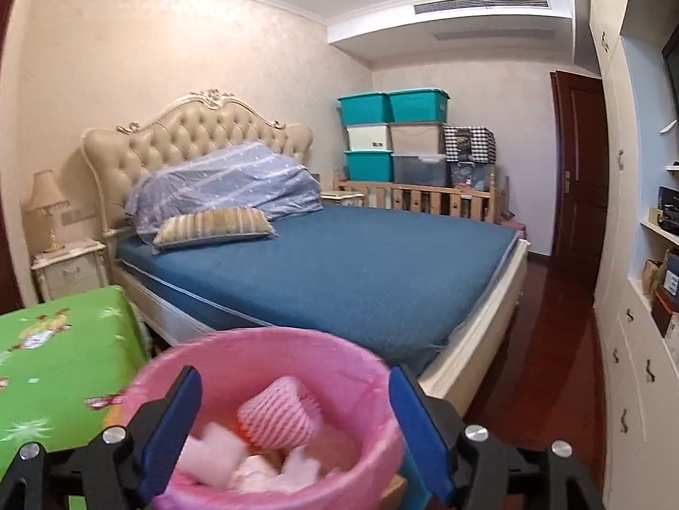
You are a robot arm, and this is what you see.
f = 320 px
The range from the camera to the lamp is 1.42 metres.
The distance between the lens and the folded duvet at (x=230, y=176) is 1.85 metres.
End to end, the striped pillow spans about 0.53 metres.
